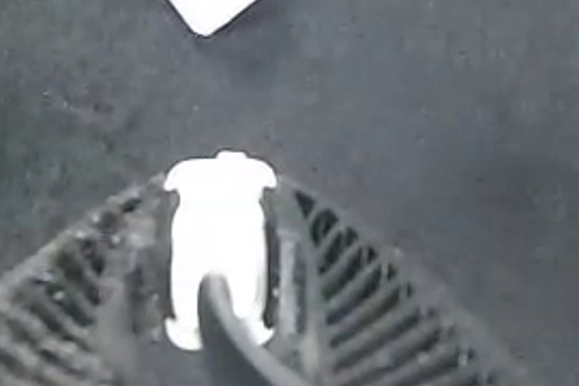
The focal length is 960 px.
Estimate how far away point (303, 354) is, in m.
0.100
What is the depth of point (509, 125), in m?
0.262
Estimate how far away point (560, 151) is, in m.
0.265
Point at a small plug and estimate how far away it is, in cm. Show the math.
Pixel: (221, 232)
Edges: (171, 251), (267, 250)
Size in the image = √((267 - 171)² + (251 - 250)²) = 96 px
True size ≈ 1.2 cm
Depth = focal length · true size / size in the image = 960 · 1.2 / 96 = 12.0 cm
